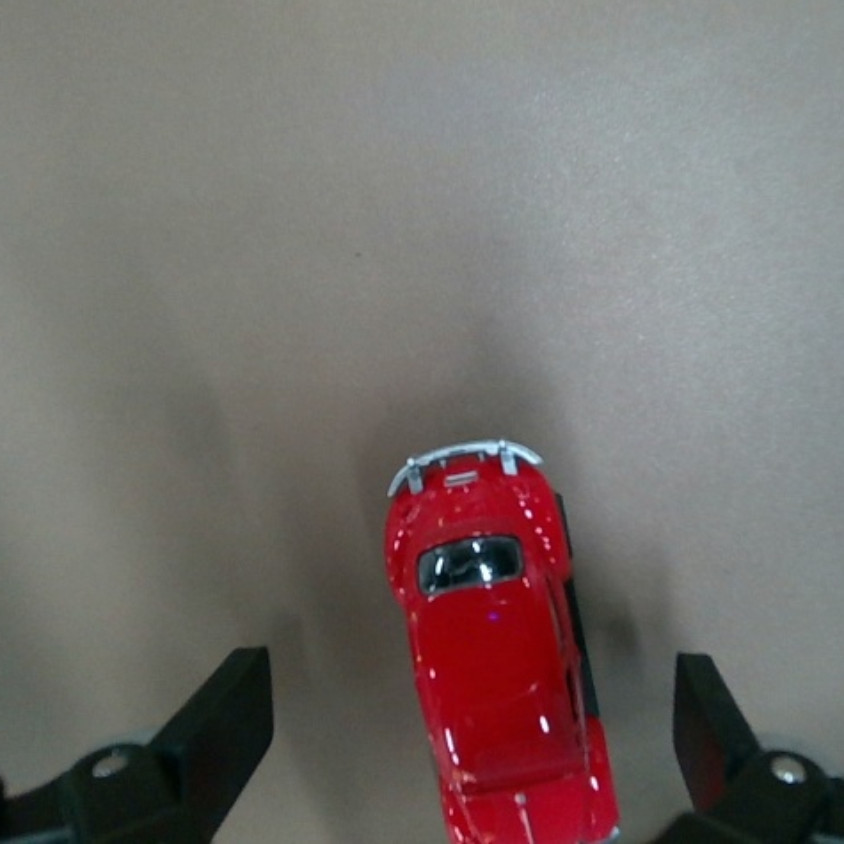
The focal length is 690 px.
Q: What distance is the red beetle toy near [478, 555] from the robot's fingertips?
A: 0.031 metres
